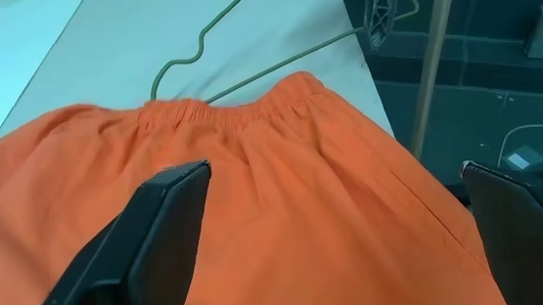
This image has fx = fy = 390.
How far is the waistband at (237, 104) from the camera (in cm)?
35.0
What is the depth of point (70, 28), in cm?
53.3
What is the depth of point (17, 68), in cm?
47.2
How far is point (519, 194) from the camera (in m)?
0.079
